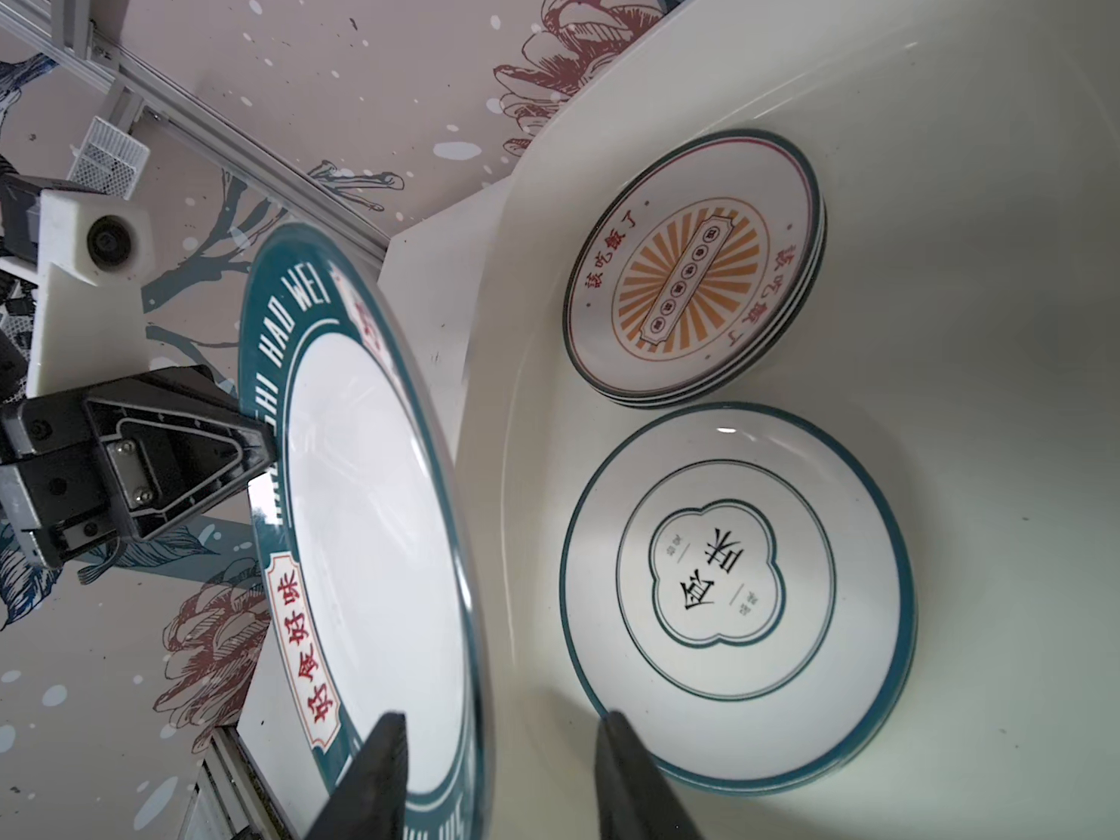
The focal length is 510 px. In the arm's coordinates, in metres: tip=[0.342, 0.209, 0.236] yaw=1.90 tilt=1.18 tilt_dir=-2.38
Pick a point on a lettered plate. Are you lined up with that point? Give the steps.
Lettered plate: pixel (375, 533)
Going straight down, the gripper lands at: (823, 747)
Gap right in the picture ~ -0.061 m
Gap up in the picture ~ 0.056 m
Picture right, in the arm's axes = (cos(yaw), sin(yaw)) = (cos(1.90), sin(1.90)) = (-0.323, 0.946)
Picture up, in the arm's axes = (-sin(yaw), cos(yaw)) = (-0.946, -0.323)
Move = gap right * picture right + gap up * picture up = -0.061 * (-0.323, 0.946) + 0.056 * (-0.946, -0.323) = (-0.033, -0.076) m
Goal = tip + move = (0.342, 0.209) + (-0.033, -0.076) = (0.309, 0.133) m
Distance to move = sqrt((-0.033)**2 + (-0.076)**2) = 0.083 m
Lined up (within 0.02 m)? 0.083 >= 0.02, so no
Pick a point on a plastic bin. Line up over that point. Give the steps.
Plastic bin: pixel (1033, 235)
Going straight down, the gripper lands at: (823, 747)
Gap right in the picture ~ 0.139 m
Gap up in the picture ~ 0.187 m
Picture right, in the arm's axes = (cos(yaw), sin(yaw)) = (cos(1.90), sin(1.90)) = (-0.323, 0.946)
Picture up, in the arm's axes = (-sin(yaw), cos(yaw)) = (-0.946, -0.323)
Move = gap right * picture right + gap up * picture up = 0.139 * (-0.323, 0.946) + 0.187 * (-0.946, -0.323) = (-0.222, 0.071) m
Goal = tip + move = (0.342, 0.209) + (-0.222, 0.071) = (0.120, 0.280) m
Distance to move = sqrt((-0.222)**2 + 0.071**2) = 0.233 m
Already lined up (within 0.02 m)? 0.233 >= 0.02, so no
